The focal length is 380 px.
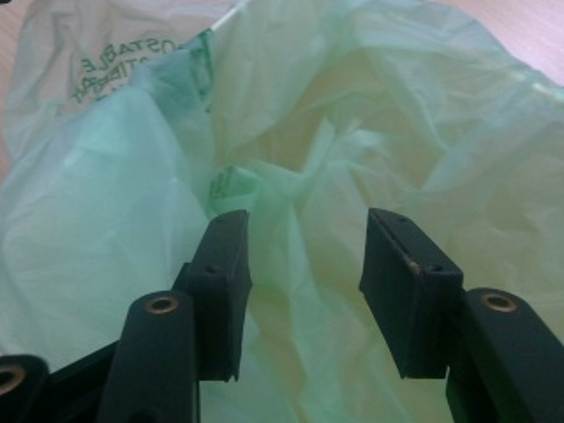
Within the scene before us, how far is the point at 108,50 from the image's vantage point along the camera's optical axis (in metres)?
0.16

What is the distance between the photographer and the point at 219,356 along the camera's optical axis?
73 millimetres

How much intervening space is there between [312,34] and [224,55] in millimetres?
34

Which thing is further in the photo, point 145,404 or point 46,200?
point 46,200

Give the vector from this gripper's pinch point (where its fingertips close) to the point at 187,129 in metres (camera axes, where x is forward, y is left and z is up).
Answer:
(0.013, 0.037, 0.034)

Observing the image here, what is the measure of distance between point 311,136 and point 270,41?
4.0 centimetres

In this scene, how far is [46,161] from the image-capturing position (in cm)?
9.3

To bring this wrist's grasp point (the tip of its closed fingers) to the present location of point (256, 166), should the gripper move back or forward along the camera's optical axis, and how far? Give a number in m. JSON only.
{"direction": "forward", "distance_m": 0.046}

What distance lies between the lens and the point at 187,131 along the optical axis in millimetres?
125

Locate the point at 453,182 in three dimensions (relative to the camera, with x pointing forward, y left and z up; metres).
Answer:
(0.114, -0.051, 0.009)

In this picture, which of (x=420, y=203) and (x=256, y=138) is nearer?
(x=420, y=203)

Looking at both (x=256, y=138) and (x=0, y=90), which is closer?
(x=256, y=138)

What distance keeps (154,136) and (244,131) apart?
58 mm

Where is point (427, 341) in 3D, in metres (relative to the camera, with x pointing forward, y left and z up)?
(0.073, -0.028, -0.025)

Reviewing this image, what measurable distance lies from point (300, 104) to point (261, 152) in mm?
25

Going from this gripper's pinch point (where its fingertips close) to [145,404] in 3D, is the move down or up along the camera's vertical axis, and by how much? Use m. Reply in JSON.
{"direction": "down", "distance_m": 0.017}

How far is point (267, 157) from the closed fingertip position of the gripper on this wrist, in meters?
0.06

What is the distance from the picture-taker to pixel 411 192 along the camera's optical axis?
0.399 feet

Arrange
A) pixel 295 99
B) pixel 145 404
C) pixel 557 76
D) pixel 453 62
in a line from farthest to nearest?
pixel 557 76 → pixel 295 99 → pixel 453 62 → pixel 145 404

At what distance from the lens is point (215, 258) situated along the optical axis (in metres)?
0.08

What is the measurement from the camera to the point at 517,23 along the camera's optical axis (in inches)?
12.96

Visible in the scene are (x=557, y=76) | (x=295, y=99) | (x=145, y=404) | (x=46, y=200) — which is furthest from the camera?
(x=557, y=76)

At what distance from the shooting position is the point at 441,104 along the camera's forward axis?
0.14 metres

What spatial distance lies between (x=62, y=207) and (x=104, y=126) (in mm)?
23

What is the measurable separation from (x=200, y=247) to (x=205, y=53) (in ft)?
0.26

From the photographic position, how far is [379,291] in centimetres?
8.6

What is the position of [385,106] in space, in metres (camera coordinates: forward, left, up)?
(0.146, -0.039, 0.040)
